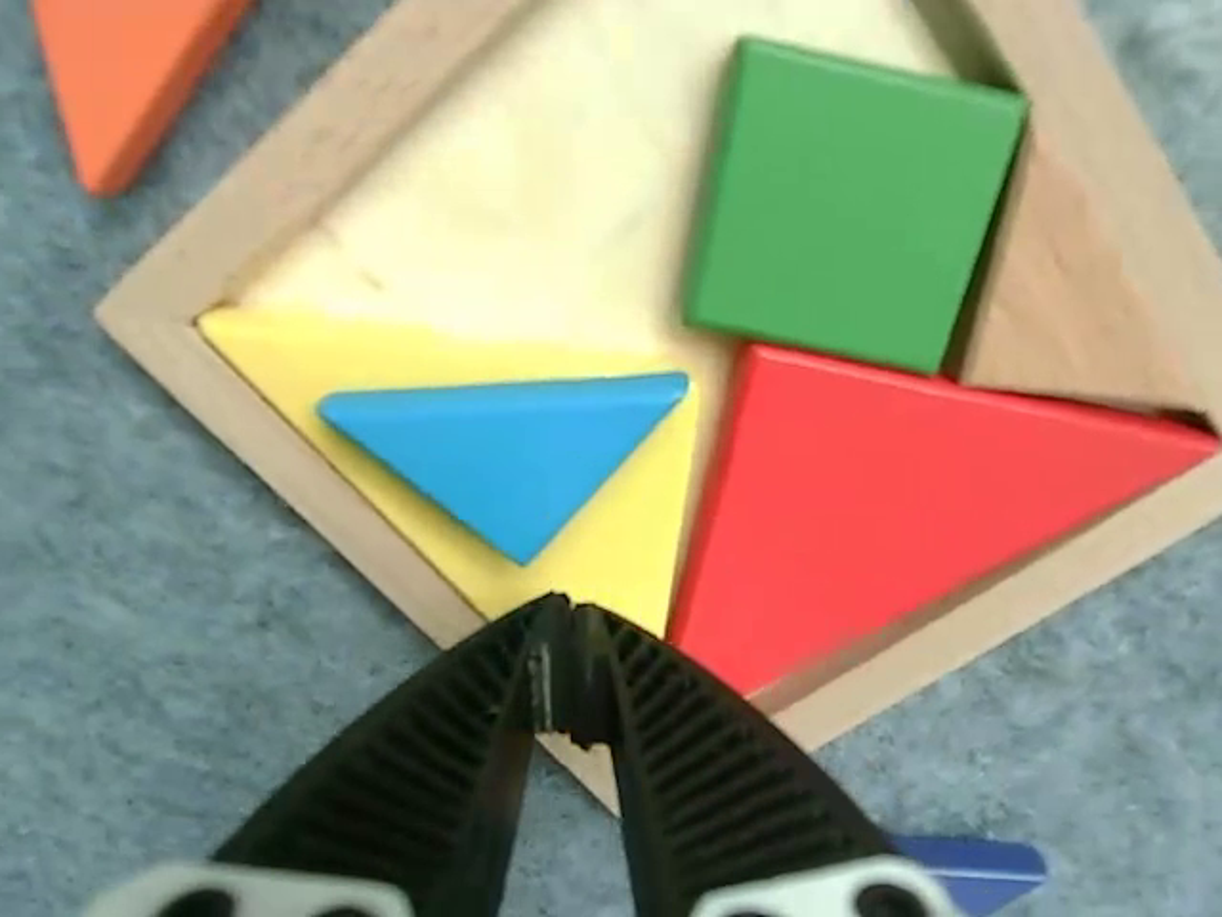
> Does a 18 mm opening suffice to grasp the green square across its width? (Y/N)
N
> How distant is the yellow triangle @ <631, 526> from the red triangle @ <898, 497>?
38 mm
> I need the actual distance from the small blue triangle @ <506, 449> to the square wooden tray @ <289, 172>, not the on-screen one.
44 mm
